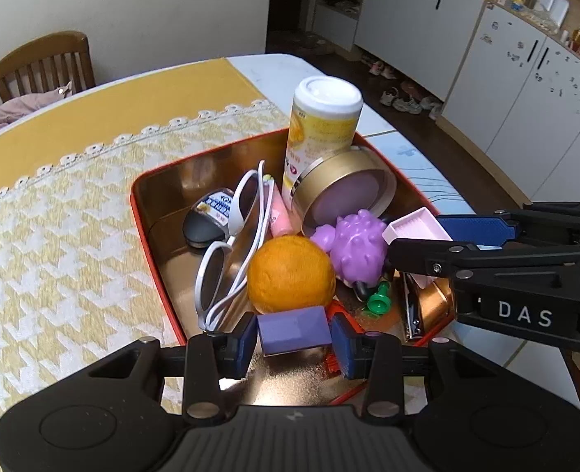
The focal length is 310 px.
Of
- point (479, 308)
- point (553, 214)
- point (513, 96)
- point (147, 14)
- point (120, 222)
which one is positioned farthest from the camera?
point (513, 96)

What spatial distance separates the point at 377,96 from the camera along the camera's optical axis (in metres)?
1.963

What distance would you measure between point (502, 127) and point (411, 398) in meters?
1.848

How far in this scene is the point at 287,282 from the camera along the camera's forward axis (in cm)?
16.6

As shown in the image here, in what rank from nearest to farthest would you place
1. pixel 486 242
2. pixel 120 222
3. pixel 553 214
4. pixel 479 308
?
pixel 479 308
pixel 553 214
pixel 486 242
pixel 120 222

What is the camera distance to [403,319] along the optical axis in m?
0.210

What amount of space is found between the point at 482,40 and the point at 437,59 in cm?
37.9

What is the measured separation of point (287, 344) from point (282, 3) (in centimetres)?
310.4

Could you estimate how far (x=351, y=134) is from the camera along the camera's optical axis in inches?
7.71

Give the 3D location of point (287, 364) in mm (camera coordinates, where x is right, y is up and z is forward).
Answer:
(-2, -84, 190)

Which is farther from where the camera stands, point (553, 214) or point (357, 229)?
point (357, 229)

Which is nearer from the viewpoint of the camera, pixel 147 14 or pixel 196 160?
pixel 196 160

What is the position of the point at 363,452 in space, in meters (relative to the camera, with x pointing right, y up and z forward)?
(0.014, -0.040, 0.046)

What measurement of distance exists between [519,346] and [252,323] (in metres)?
0.249

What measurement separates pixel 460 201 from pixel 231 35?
1134 millimetres

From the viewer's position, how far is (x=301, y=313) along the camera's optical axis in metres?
0.148

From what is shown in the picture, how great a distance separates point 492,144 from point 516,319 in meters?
1.932

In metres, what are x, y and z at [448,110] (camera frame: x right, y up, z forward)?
(1.039, 0.834, 1.713)

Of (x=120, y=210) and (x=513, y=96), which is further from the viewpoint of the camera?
(x=513, y=96)

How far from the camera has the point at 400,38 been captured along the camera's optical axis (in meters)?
1.770

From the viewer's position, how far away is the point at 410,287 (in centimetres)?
20.6

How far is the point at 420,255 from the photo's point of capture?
0.478 ft

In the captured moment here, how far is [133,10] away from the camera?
0.745m
